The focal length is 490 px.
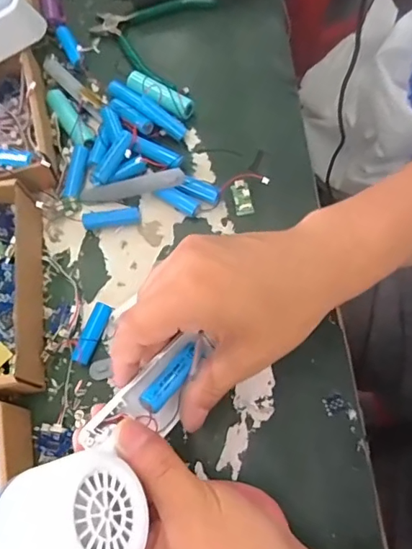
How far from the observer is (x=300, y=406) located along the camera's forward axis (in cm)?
37.2

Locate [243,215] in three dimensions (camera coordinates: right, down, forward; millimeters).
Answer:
(33, -51, 428)

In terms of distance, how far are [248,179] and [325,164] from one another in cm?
62.6

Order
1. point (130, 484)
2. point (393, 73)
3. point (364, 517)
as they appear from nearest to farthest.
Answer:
1. point (130, 484)
2. point (364, 517)
3. point (393, 73)

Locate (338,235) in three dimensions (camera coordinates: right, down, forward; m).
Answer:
(0.078, -0.023, 0.293)

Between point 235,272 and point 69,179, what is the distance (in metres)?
0.239

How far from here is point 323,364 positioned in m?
0.378

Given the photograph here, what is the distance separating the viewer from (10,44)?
1.418 ft

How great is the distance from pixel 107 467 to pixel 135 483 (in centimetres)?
1.9

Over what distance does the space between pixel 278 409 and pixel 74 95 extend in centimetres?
34.1

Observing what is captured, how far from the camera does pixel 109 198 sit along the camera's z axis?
436mm

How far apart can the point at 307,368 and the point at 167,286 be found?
0.164 meters

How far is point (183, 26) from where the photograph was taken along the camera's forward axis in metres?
0.500

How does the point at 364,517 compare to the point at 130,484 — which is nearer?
the point at 130,484

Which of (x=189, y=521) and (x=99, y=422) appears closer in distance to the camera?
(x=189, y=521)

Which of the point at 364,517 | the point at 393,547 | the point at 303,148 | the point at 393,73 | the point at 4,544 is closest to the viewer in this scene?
the point at 4,544

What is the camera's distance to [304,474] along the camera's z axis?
1.189 feet

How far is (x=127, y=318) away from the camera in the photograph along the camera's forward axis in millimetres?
269

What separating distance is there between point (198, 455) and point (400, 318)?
29.3cm

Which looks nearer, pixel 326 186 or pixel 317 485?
pixel 317 485

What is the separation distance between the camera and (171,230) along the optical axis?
42.6cm

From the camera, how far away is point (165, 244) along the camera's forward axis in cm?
42.4

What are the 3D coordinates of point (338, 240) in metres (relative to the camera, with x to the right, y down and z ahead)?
(0.078, -0.020, 0.290)
